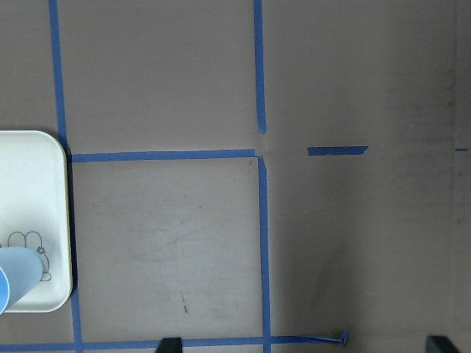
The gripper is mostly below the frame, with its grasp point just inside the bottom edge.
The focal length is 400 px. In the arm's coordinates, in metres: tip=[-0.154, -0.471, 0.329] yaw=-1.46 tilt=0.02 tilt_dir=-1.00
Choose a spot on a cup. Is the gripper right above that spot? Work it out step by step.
Cup: at (20, 261)
Going straight down, the gripper lands at: (281, 218)
Gap right in the picture: about -0.300 m
Gap up in the picture: about -0.039 m
Picture right, in the arm's axes = (cos(yaw), sin(yaw)) = (cos(-1.46), sin(-1.46)) = (0.111, -0.994)
Picture up, in the arm's axes = (-sin(yaw), cos(yaw)) = (0.994, 0.111)
Move = gap right * picture right + gap up * picture up = -0.300 * (0.111, -0.994) + (-0.039) * (0.994, 0.111) = (-0.072, 0.294) m
New position = tip + move = (-0.154, -0.471) + (-0.072, 0.294) = (-0.226, -0.177) m
Length of the move = sqrt((-0.072)^2 + 0.294^2) = 0.303 m
Lined up (within 0.02 m)? 0.303 >= 0.02, so no
